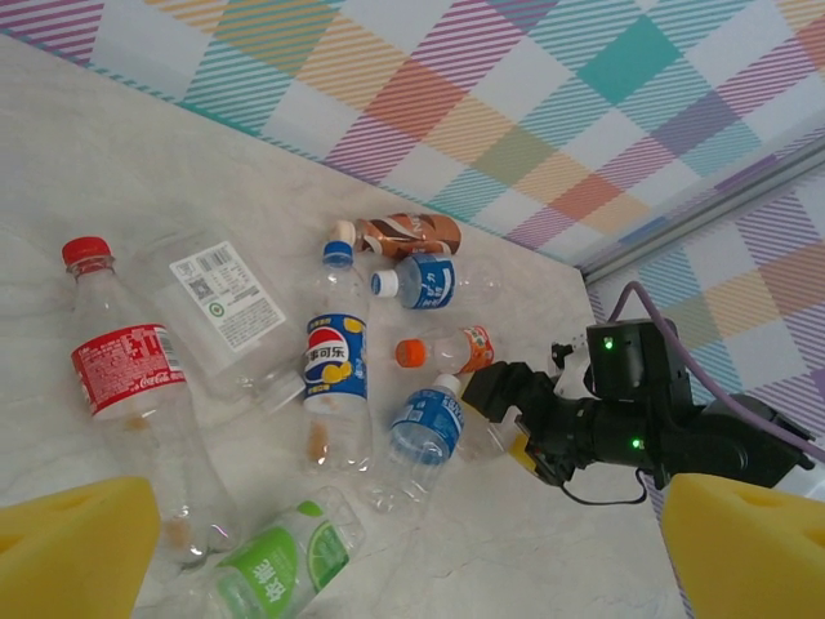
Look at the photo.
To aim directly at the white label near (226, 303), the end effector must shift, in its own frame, down.
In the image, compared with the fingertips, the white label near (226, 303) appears higher.
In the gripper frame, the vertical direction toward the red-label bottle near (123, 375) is down.
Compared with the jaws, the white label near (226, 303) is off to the left.
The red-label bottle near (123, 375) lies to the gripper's left.
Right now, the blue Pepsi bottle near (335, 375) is 348 mm from the gripper tips.
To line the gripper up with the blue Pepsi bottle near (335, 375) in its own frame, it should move 59 mm to the left and 168 mm down.
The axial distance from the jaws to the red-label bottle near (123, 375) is 207 mm.
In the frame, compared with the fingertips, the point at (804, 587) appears lower.
